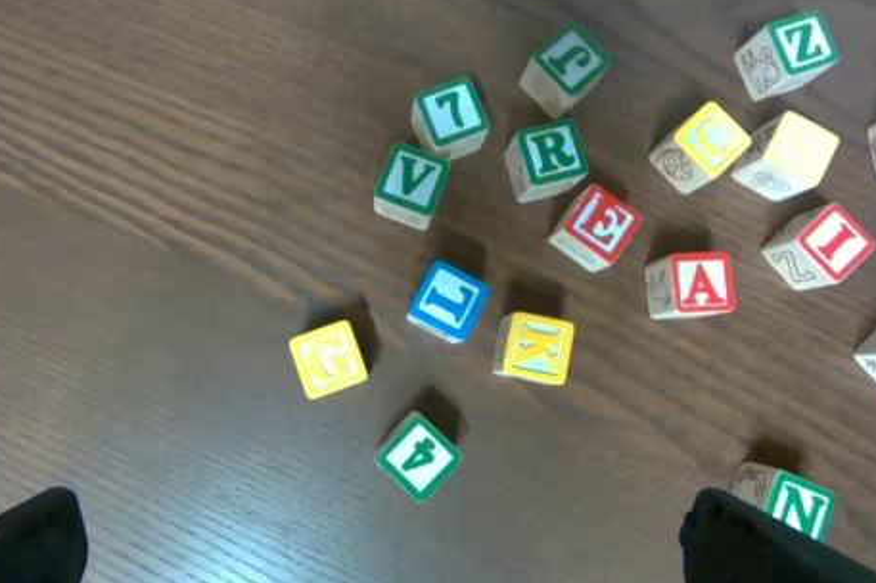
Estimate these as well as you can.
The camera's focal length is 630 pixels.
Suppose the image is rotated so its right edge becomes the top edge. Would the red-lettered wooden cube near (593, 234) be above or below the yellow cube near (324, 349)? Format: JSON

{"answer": "above"}

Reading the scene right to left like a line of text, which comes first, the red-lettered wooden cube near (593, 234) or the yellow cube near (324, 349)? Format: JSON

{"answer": "the red-lettered wooden cube"}

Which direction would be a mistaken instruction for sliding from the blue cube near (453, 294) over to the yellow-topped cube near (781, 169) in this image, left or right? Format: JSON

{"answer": "left"}

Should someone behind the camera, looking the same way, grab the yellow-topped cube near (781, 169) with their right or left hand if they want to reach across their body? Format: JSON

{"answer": "left"}

